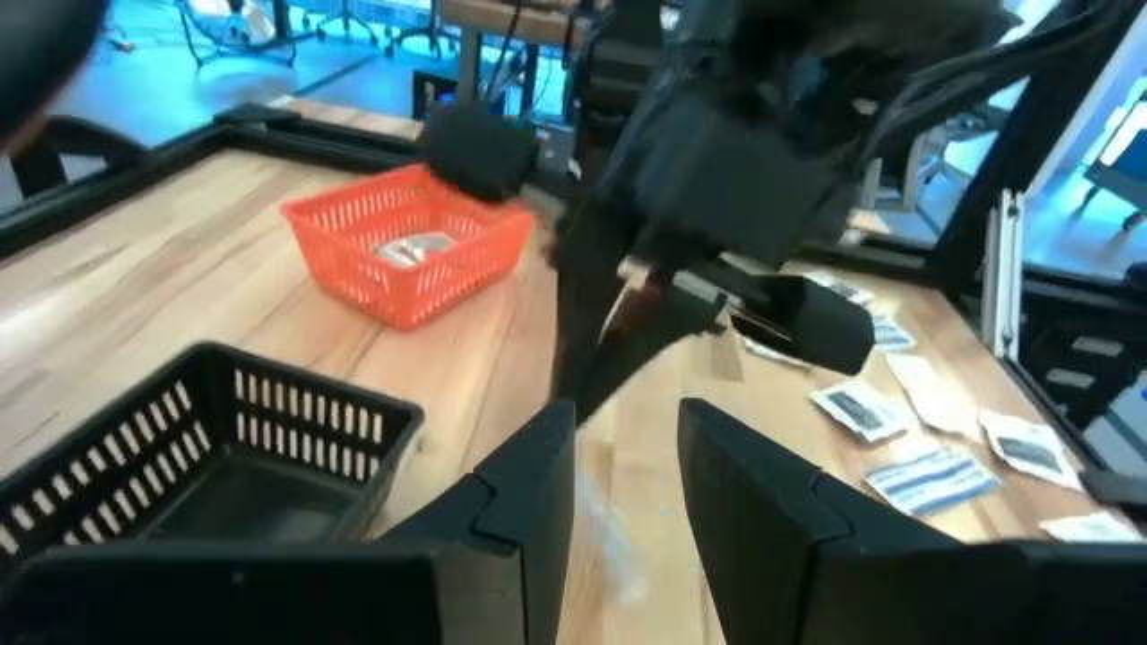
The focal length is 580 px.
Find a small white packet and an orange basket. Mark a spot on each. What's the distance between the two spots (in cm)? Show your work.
Small white packet: pixel (853, 404), depth ≈ 40.3 cm
Orange basket: pixel (400, 205), depth ≈ 46.8 cm
Offset across the image ≈ 36.9 cm
Depth offset = 46.8 - 40.3 = 6.5 cm
Distance = sqrt(offset across the image^2 + depth offset^2) = sqrt(36.9^2 + 6.5^2) = 37.5 cm
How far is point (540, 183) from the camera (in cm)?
21.6
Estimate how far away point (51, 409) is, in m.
0.289
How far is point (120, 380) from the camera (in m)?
0.312
